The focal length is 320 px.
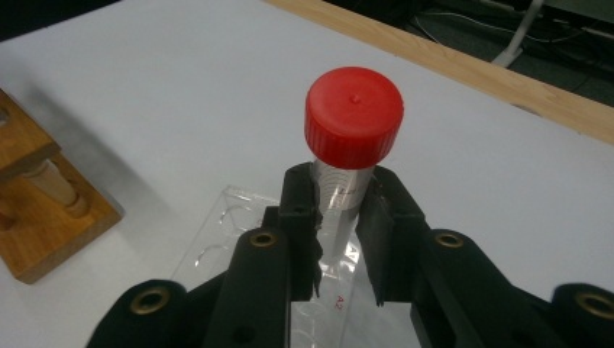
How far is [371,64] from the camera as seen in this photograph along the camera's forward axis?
372mm

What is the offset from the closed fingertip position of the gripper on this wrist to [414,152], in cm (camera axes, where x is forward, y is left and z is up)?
(17.1, -8.9, 2.5)

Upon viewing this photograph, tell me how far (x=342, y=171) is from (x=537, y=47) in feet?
6.570

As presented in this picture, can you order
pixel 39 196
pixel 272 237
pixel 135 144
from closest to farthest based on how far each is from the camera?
pixel 272 237 < pixel 39 196 < pixel 135 144

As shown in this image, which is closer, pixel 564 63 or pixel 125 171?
pixel 125 171

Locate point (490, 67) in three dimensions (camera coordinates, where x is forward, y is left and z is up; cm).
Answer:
(40.1, -23.6, 13.6)

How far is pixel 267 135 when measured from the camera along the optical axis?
0.976 feet

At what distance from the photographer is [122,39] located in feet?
1.337

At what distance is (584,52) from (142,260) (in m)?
2.094

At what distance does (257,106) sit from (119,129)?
0.439 ft

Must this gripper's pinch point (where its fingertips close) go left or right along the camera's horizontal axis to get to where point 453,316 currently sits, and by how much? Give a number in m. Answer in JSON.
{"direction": "right", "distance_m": 0.016}

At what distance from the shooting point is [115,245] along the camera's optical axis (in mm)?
227

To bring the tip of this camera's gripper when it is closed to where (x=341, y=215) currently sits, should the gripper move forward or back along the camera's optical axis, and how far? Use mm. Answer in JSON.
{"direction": "back", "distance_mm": 23}

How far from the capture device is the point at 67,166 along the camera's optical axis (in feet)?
0.836

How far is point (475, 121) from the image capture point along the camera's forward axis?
31.0 centimetres

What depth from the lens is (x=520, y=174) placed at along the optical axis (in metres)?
0.268

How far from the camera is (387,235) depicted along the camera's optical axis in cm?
7.5

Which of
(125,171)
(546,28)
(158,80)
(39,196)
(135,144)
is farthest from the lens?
(546,28)

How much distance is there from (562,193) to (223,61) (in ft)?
1.192

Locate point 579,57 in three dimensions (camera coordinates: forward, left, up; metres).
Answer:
(1.515, -1.324, 0.563)

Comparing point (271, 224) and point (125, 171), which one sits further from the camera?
point (125, 171)

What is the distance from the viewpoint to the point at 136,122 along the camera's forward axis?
1.012 feet

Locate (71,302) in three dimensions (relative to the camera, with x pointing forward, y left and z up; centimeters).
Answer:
(20.2, 15.2, -8.3)

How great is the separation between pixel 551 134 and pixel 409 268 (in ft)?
1.025

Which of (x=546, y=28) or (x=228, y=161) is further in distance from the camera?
(x=546, y=28)

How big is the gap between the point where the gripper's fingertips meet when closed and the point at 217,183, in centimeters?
17.1

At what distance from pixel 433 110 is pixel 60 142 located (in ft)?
1.188
